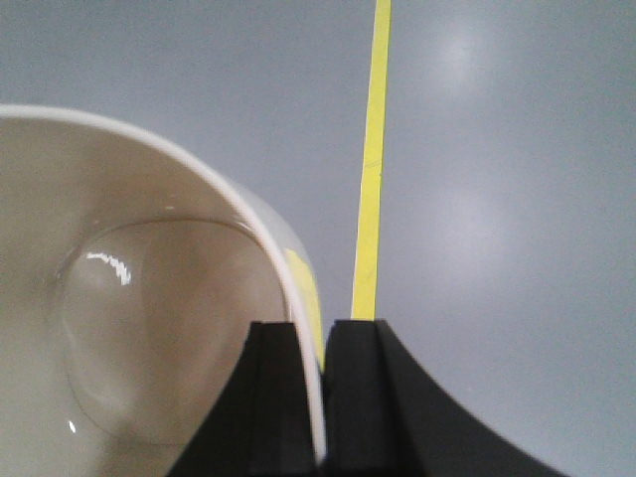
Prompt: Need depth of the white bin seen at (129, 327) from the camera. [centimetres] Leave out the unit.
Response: 20.1

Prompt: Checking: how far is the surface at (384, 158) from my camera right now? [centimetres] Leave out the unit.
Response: 142.0

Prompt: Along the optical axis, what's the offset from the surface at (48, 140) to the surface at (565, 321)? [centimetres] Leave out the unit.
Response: 98.0

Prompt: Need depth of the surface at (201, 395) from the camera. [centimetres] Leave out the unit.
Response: 19.7

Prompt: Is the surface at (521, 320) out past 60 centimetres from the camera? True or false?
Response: true

